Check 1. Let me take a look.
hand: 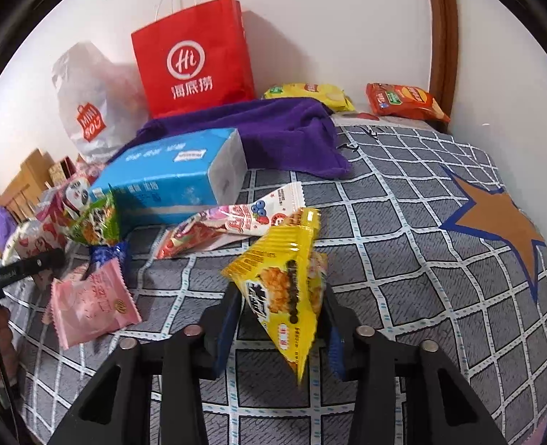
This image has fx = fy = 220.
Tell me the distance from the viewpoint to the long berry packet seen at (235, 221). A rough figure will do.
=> 16cm
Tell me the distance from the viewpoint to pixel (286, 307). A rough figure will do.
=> 8cm
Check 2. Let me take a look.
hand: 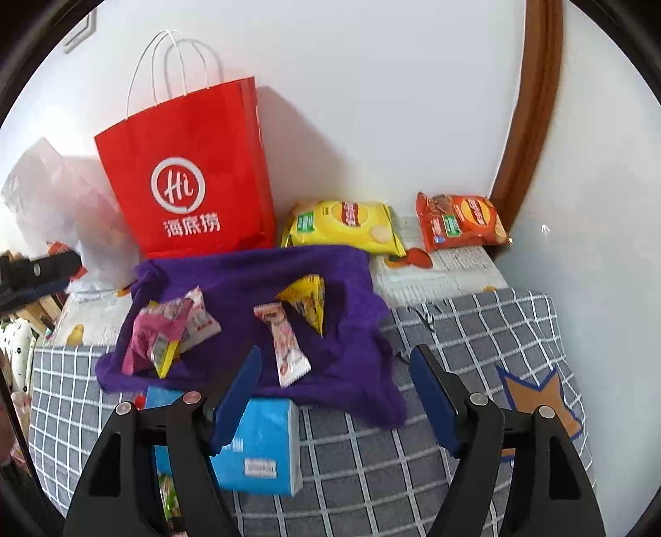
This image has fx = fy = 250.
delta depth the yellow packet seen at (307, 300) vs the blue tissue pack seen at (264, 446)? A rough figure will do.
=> 12cm
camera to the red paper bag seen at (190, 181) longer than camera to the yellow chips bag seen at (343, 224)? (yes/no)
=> No
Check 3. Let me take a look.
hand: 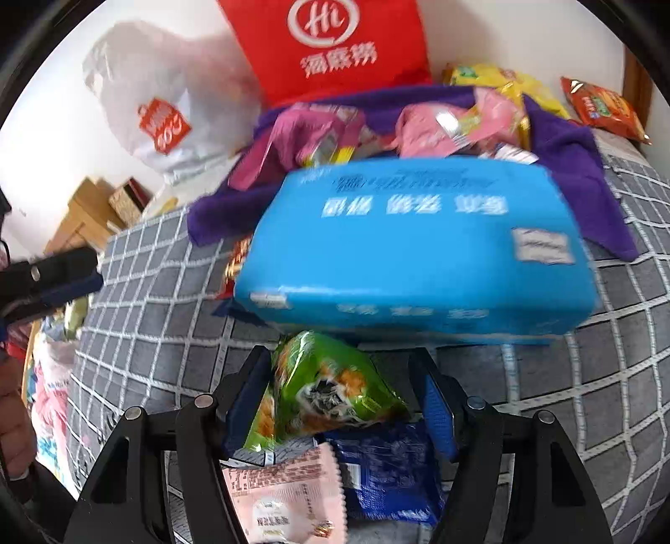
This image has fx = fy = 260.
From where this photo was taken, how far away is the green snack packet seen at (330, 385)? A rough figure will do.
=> 9cm
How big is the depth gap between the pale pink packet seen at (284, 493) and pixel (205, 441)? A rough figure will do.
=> 3cm
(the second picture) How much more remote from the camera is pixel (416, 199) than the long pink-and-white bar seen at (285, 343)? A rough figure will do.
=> 20cm
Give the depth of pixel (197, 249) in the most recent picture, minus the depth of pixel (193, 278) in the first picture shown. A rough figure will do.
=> 8cm
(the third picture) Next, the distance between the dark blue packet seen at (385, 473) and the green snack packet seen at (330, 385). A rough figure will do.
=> 5cm
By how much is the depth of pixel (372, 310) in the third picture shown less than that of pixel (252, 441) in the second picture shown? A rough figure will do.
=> 7cm
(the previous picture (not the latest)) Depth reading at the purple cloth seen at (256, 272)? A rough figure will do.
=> 35cm
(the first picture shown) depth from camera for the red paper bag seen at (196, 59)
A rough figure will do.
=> 33cm
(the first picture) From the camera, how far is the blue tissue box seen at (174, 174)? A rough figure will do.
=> 15cm
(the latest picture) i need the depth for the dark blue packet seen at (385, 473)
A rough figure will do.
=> 8cm
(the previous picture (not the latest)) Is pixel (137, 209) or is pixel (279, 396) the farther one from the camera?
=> Pixel (137, 209)
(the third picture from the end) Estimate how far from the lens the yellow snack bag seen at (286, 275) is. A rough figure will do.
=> 8cm
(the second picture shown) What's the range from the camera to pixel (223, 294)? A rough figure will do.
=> 34cm
